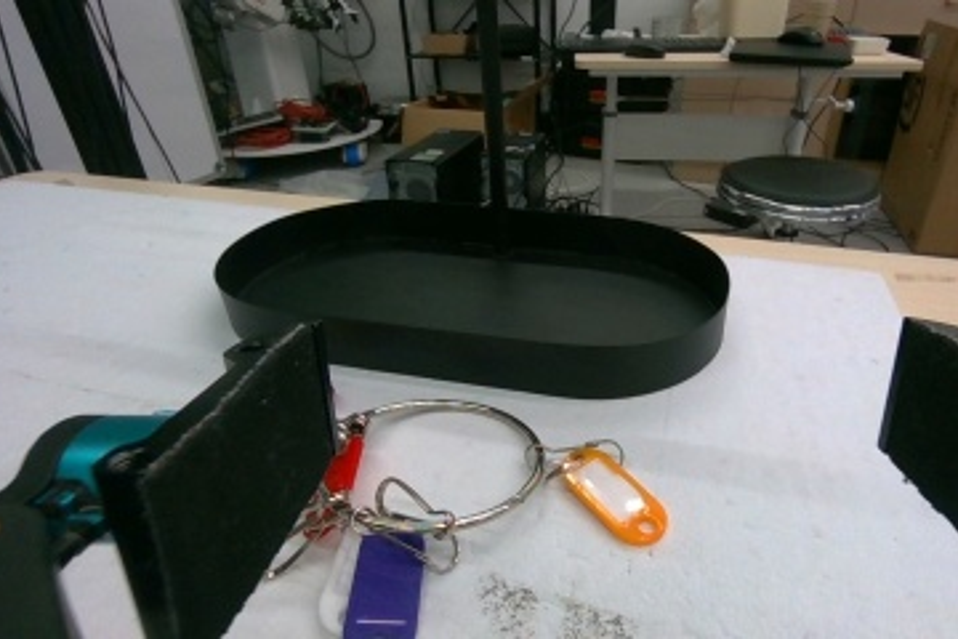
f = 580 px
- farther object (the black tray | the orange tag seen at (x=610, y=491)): The black tray
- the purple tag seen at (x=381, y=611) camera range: 176 millimetres
